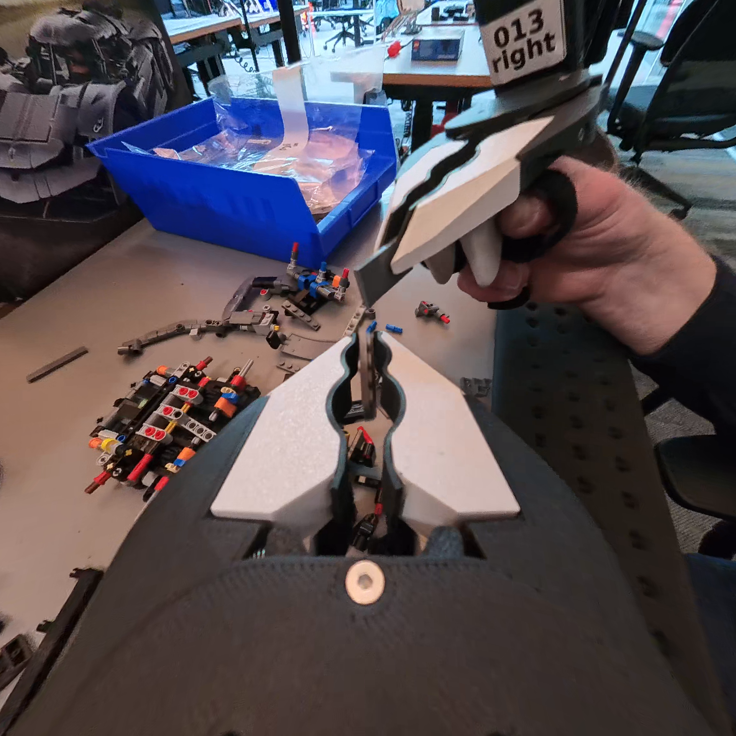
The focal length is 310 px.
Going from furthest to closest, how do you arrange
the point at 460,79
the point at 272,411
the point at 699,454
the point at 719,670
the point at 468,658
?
the point at 460,79 > the point at 699,454 > the point at 719,670 > the point at 272,411 > the point at 468,658

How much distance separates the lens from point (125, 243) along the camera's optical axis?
1.343 ft

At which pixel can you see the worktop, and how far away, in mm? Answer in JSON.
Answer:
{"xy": [59, 438], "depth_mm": 238}

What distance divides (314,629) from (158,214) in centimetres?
49.2

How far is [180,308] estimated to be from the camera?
325 mm

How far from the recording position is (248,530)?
0.060 meters

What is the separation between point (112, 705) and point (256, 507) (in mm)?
30

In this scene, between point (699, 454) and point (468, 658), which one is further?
point (699, 454)

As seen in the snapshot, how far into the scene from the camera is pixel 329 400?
0.304 feet

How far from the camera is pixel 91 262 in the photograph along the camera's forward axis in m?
0.386

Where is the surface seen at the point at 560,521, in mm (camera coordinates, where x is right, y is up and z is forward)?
(38, -31, 62)

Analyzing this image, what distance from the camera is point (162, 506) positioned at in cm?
6.4

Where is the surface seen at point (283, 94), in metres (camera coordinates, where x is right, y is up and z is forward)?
(-0.109, 0.353, 0.399)

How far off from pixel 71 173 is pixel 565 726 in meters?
0.562

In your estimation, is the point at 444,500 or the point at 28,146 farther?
the point at 28,146

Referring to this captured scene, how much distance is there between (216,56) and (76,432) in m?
2.868

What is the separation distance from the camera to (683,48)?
43.65 inches

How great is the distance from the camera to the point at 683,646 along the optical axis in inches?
5.48

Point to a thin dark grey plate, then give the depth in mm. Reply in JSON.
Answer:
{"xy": [367, 374], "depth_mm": 132}
